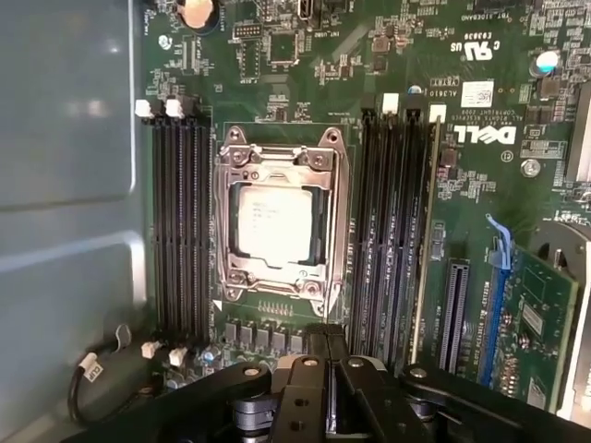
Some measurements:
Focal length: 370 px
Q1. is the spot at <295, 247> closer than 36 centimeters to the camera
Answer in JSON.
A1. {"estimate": true}

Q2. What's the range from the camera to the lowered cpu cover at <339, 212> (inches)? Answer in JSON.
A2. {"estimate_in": 7.6}

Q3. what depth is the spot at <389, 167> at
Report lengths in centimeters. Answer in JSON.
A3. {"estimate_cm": 18.1}

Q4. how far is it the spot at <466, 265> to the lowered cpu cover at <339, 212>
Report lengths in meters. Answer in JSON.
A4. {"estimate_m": 0.067}

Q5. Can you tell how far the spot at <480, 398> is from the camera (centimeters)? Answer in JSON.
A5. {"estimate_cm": 9.4}

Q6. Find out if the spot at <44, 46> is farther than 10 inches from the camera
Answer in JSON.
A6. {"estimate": false}

